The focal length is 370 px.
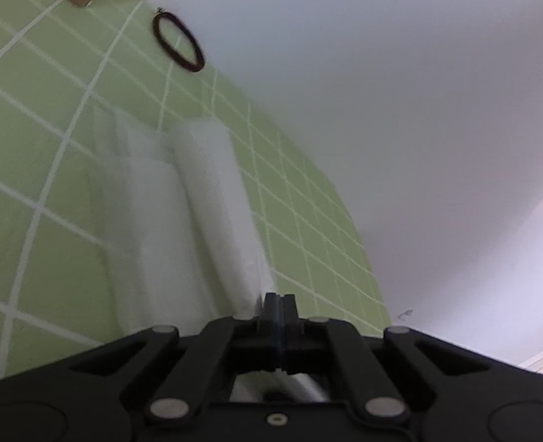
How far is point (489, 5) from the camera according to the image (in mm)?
321

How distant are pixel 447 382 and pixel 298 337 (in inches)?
2.01

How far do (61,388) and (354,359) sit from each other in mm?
62

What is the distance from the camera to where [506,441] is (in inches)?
1.66

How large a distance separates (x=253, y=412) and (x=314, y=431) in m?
0.01

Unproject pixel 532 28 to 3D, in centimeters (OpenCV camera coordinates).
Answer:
(33.6, -24.0, 33.4)

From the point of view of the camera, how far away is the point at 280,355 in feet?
0.33

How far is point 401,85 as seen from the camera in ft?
1.33

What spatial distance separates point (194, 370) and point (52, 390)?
30 mm

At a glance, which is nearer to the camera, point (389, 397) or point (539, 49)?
point (389, 397)

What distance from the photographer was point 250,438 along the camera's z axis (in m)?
0.05

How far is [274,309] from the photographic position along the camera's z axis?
0.393 ft

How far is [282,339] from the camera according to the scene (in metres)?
0.10

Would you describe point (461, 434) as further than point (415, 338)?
No

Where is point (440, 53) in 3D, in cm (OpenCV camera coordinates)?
(20.1, -19.7, 37.3)

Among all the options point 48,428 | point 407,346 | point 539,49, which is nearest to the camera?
point 48,428

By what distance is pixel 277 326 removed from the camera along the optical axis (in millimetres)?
109
